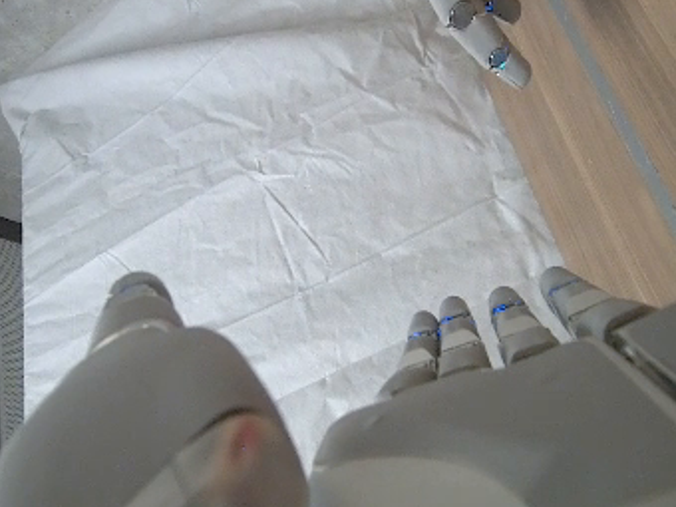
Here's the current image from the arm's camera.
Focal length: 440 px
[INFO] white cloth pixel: column 265, row 142
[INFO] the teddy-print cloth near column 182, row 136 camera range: Not visible
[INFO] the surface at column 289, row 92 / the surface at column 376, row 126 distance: 156 millimetres
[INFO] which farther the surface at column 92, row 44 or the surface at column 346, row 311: The surface at column 92, row 44
